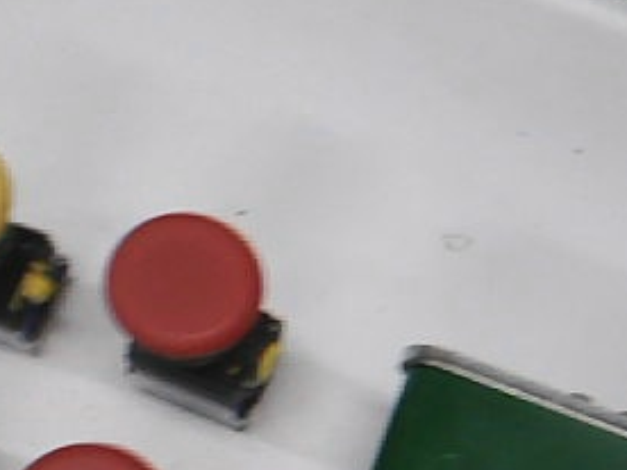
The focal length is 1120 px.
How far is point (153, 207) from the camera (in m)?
0.36
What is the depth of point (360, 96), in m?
0.38
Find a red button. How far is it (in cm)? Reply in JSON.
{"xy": [182, 284], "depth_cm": 27.1}
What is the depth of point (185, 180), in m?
0.36
